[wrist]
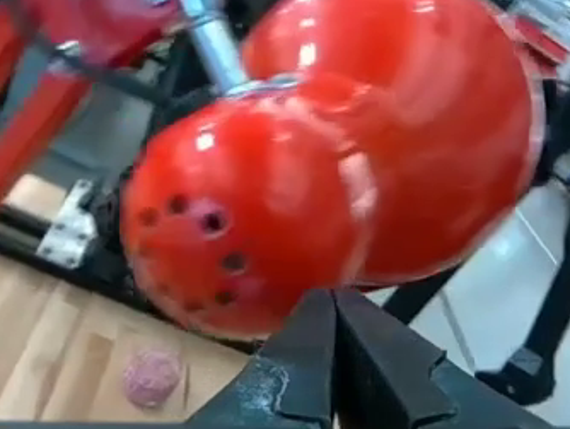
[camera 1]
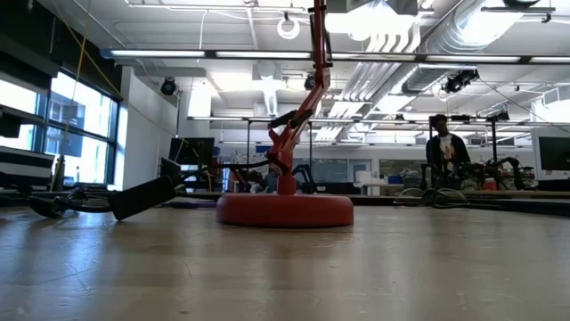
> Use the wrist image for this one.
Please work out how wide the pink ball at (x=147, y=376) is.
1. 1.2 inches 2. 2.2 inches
2. 2.2 inches
